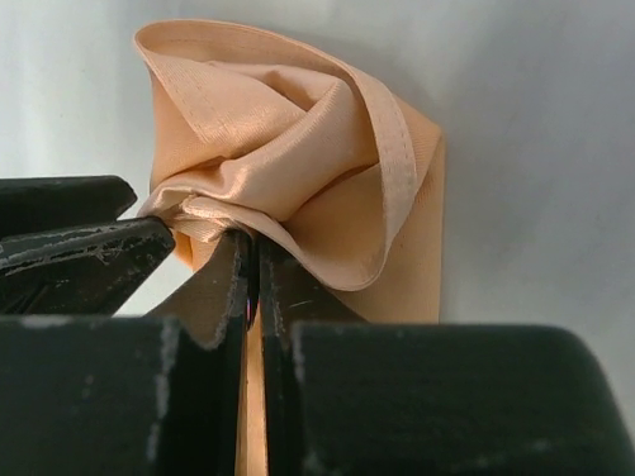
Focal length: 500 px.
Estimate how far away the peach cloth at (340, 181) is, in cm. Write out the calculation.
Actual size ≈ 7.5 cm
Edge pixels: (157, 129), (441, 210)
Size in pixels = √((441 - 157)² + (210 - 129)²) = 295 px
Depth = focal length × actual size / size in pixels = 500 × 7.5 / 295 = 12.7 cm
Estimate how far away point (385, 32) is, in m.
0.123
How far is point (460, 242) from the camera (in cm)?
12.3
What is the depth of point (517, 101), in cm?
10.7
